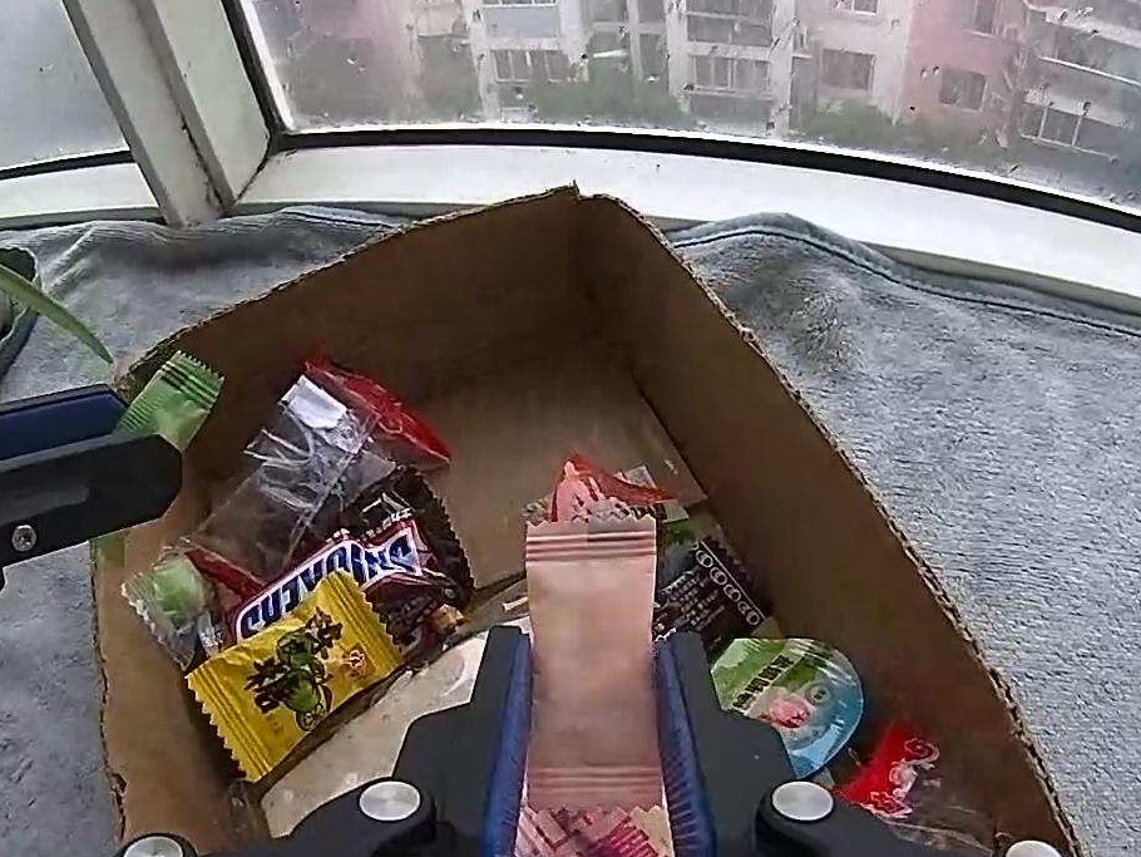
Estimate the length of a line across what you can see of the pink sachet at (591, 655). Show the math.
True size: about 4.8 cm
Endpoints: (591, 521), (593, 807)
Size in the image = sqrt((593 - 591)^2 + (807 - 521)^2) = 286 px
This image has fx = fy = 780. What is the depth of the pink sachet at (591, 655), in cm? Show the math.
Distance = focal length * true size / size in the image = 780 * 4.8 / 286 = 13.1 cm
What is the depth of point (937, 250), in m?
0.274
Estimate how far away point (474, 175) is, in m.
0.324
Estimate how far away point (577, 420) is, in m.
0.251
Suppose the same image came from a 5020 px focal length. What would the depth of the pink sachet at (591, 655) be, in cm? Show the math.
Distance = focal length * true size / size in the image = 5020 * 4.8 / 286 = 84.3 cm
